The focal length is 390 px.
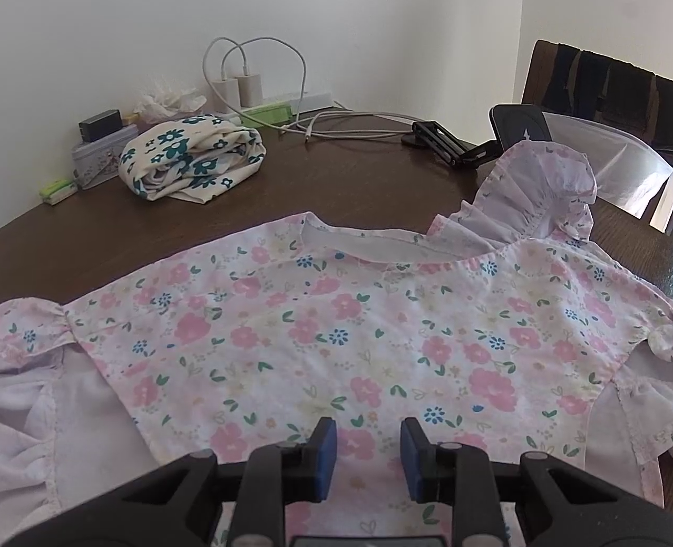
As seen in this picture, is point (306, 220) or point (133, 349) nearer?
point (133, 349)

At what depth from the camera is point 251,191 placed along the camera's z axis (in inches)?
15.25

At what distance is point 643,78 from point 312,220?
79.3 centimetres

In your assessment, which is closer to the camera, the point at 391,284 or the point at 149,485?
the point at 149,485

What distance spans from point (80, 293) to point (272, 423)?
0.719ft

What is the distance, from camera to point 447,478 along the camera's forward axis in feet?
0.285

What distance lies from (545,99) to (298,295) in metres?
0.808

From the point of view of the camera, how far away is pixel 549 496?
6.1 centimetres

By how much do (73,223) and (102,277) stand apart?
0.574ft

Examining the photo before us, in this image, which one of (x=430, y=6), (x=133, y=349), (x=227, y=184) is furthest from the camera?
(x=430, y=6)

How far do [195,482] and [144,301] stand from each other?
189 mm

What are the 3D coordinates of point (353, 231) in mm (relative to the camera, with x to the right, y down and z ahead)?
(12, -30, 279)

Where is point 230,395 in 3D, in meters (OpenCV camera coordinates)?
(-0.052, 0.056, 0.176)

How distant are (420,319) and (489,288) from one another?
0.184ft

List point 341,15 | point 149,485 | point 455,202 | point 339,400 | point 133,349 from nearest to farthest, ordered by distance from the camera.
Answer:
point 149,485, point 339,400, point 133,349, point 455,202, point 341,15

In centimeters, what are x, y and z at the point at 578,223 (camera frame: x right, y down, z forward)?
(19.3, -4.8, 27.3)

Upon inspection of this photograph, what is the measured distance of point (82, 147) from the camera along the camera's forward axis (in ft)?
1.495

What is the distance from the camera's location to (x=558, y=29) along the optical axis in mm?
862

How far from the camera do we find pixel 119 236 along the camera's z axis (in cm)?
34.3

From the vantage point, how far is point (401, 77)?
0.825 m

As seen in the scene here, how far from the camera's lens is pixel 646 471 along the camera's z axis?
0.124m

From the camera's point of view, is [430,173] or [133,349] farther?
[430,173]

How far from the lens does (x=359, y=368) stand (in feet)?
0.612
